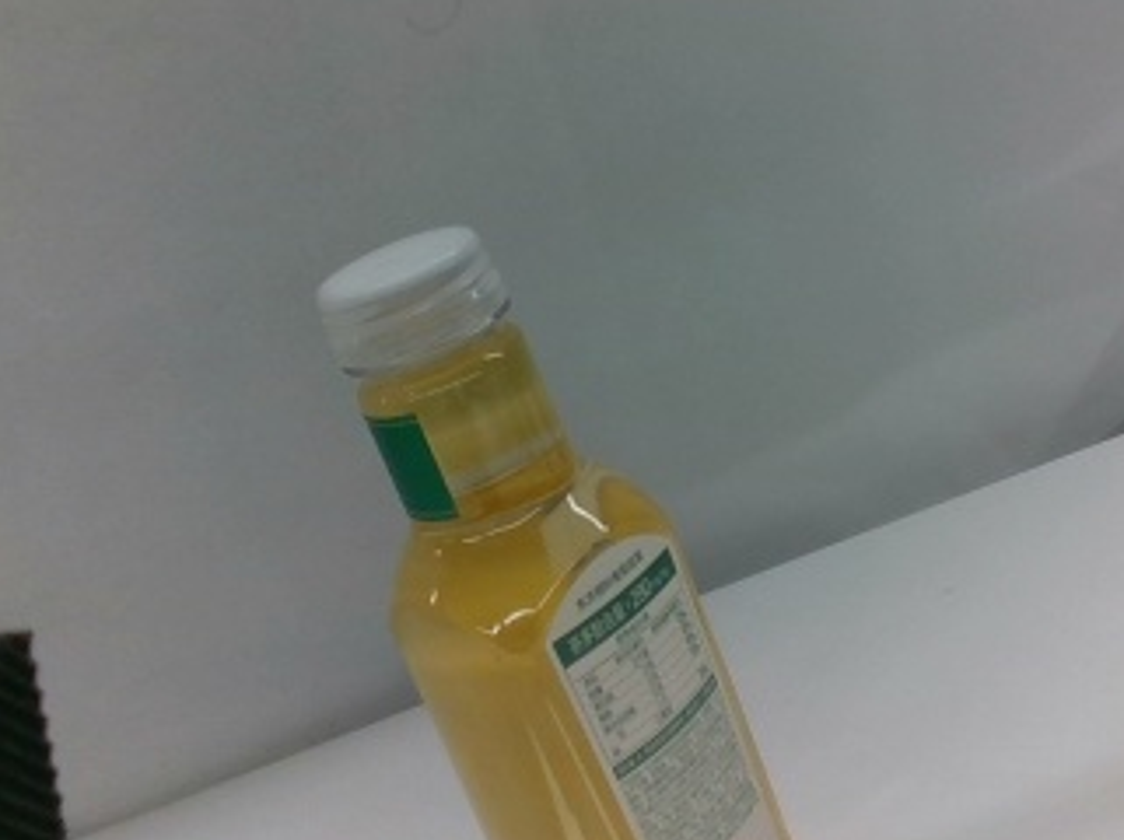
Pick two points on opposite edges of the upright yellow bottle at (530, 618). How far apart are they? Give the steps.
Real size ≈ 6.7 cm
Edge pixels: (410, 667), (683, 558)
Size in pixels = √((683 - 410)² + (667 - 558)²) = 294 px
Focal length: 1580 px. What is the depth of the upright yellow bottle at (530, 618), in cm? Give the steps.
Distance = focal length × real size / size in pixels = 1580 × 6.7 / 294 = 36.0 cm
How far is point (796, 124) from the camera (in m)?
0.587
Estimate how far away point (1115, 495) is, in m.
0.562
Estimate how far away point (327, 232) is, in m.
0.561
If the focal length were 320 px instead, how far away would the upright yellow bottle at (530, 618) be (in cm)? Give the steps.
Distance = focal length × real size / size in pixels = 320 × 6.7 / 294 = 7.3 cm
